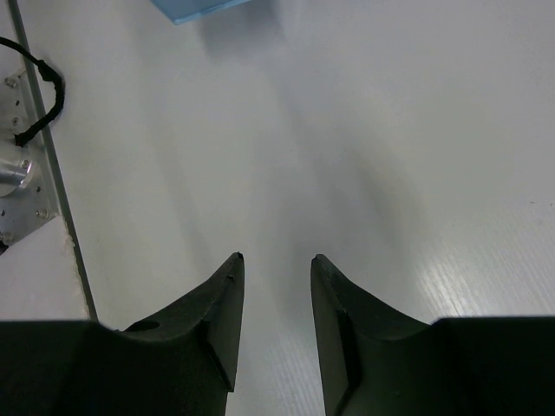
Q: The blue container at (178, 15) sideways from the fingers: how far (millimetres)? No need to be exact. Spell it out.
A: Left: seventy-one millimetres
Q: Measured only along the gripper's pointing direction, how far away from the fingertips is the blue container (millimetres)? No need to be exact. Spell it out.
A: One hundred eighty-five millimetres
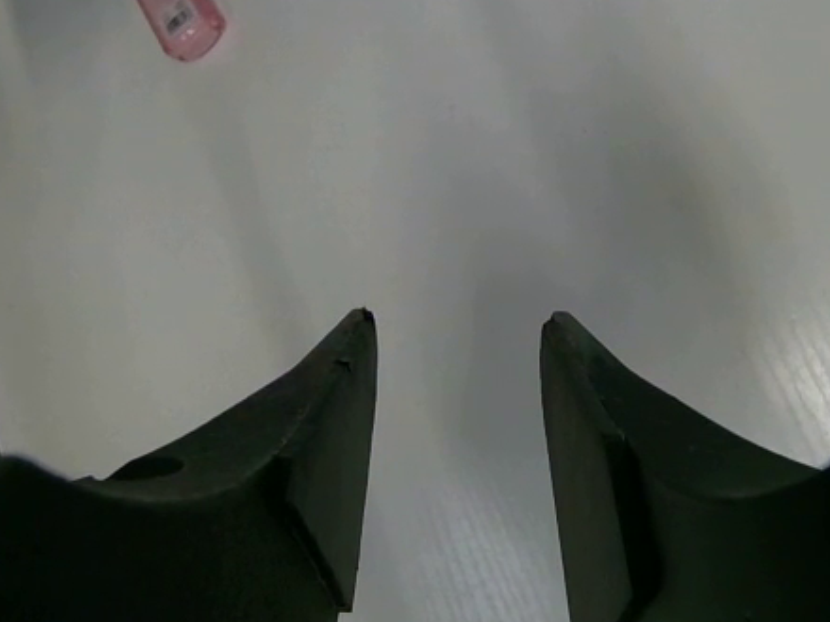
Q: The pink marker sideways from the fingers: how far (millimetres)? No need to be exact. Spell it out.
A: Left: one hundred eighteen millimetres
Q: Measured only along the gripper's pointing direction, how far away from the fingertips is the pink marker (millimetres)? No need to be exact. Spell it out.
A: One hundred ninety-three millimetres
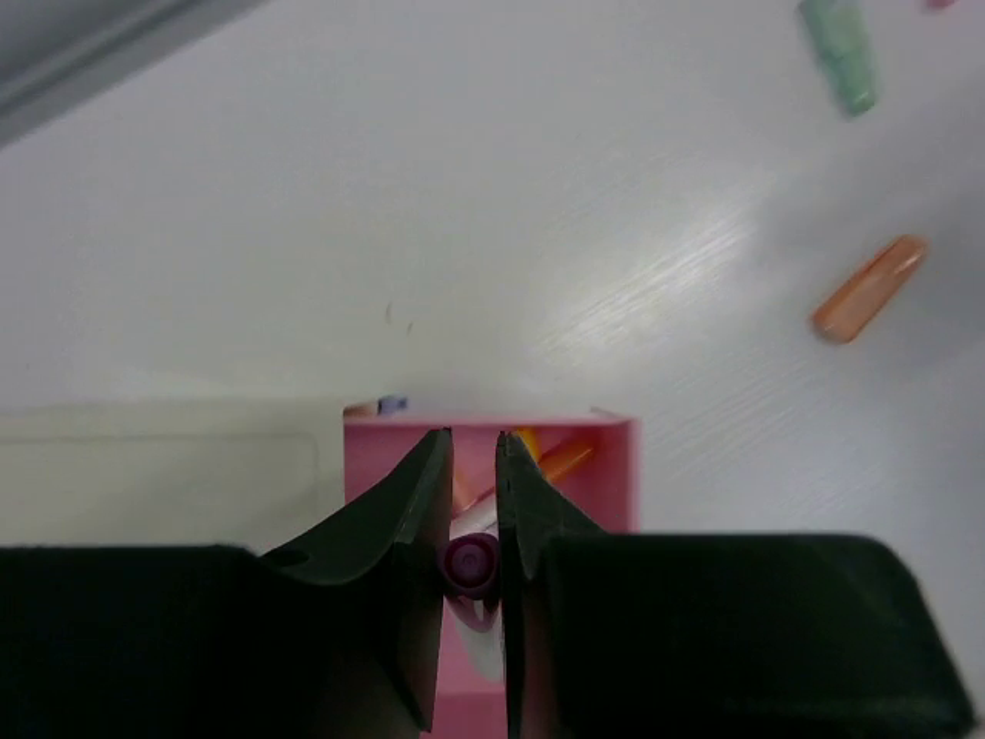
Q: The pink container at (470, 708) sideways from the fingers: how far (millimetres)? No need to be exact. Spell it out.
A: Left: seven millimetres
